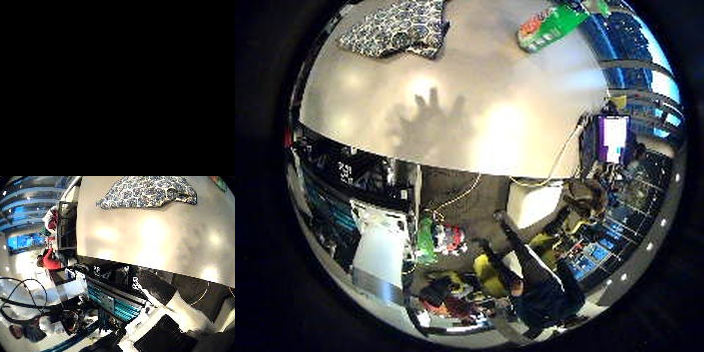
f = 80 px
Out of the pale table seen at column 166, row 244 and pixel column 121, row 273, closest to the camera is the pale table seen at column 166, row 244.
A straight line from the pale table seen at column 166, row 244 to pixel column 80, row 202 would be 63.2 centimetres long.
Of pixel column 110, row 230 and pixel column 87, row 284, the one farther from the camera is pixel column 87, row 284.
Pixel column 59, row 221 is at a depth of 99.3 centimetres.
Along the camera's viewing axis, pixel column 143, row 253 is 24.3 centimetres out.
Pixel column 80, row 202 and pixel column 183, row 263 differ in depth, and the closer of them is pixel column 183, row 263.
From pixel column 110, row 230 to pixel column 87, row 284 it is 30.9 centimetres.
